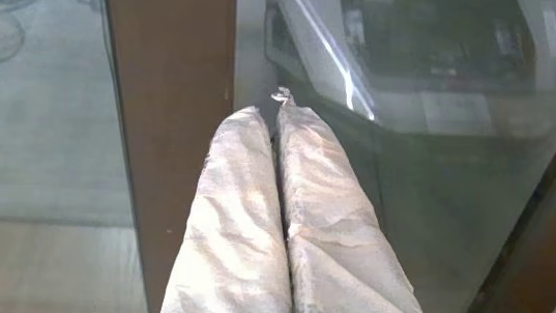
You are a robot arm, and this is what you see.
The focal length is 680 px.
camera depth of the point at (x=129, y=305): 869 millimeters
the point at (x=202, y=23) depth estimate: 421 millimeters
more remote of the point at (x=529, y=210) and the point at (x=194, y=142): The point at (x=529, y=210)
farther from lens, the point at (x=452, y=258) or the point at (x=455, y=1): The point at (x=452, y=258)
the point at (x=543, y=219) camera depth: 695 millimeters
line length the point at (x=455, y=1) to the point at (x=452, y=258): 378 millimeters
